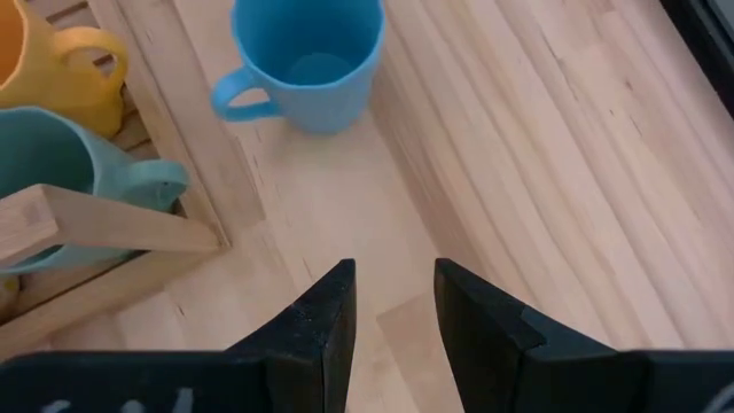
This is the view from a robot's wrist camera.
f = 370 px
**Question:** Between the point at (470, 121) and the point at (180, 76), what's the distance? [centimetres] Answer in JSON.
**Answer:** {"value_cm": 24.3}

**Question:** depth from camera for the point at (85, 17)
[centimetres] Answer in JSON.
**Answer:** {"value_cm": 31.5}

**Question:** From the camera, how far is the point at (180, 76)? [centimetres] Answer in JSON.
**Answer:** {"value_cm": 30.9}

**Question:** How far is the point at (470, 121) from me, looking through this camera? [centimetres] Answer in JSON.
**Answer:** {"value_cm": 30.8}

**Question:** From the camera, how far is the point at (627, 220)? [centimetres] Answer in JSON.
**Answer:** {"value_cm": 29.8}

